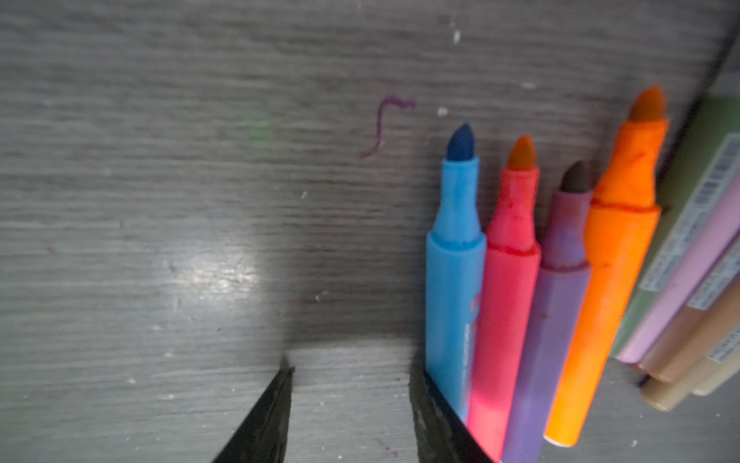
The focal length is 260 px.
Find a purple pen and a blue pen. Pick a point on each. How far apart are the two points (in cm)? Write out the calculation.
Purple pen: pixel (564, 277), depth ≈ 6.9 cm
Blue pen: pixel (456, 238), depth ≈ 6.5 cm
Offset across the image ≈ 3.2 cm
Depth offset = 6.9 - 6.5 = 0.4 cm
Total distance = √(offset across the image² + depth offset²) = √(3.2² + 0.4²) = 3.2 cm
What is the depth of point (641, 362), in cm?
9.5
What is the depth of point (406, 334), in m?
0.09
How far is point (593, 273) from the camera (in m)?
0.07
